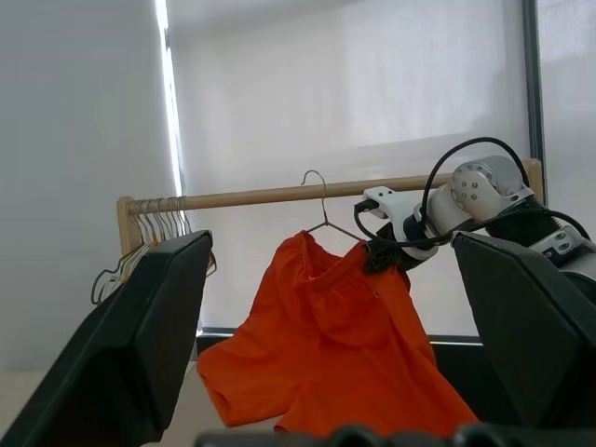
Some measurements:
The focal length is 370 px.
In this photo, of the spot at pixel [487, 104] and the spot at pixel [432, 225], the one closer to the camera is the spot at pixel [432, 225].
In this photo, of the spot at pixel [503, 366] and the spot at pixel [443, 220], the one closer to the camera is the spot at pixel [503, 366].
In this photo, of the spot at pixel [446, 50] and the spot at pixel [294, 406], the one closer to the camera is the spot at pixel [294, 406].
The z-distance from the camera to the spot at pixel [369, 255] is 483 millimetres.
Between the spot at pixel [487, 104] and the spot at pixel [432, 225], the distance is 901 millimetres.
